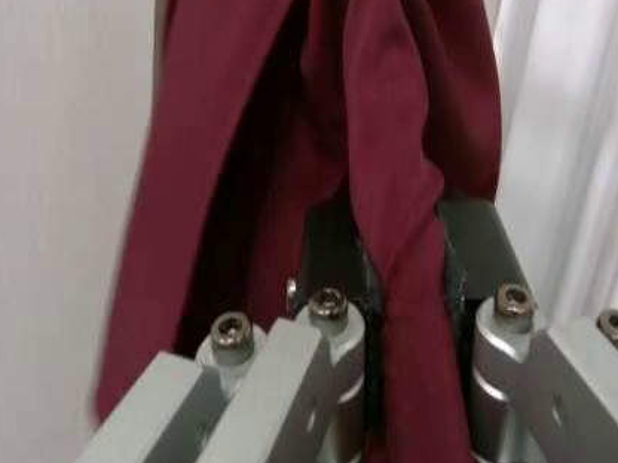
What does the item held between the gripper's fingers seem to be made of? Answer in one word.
Fabric

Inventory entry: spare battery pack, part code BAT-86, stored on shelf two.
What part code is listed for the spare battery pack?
The spare battery pack's part code is BAT-86.

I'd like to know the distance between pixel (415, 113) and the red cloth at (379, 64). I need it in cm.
1.2

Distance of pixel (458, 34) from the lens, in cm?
13.1

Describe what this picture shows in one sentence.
A robot gripper with black fingertips and silver-grey linkages is holding a hanging piece of dark red cloth in front of a pale background.

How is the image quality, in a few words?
Slightly soft and low-resolution

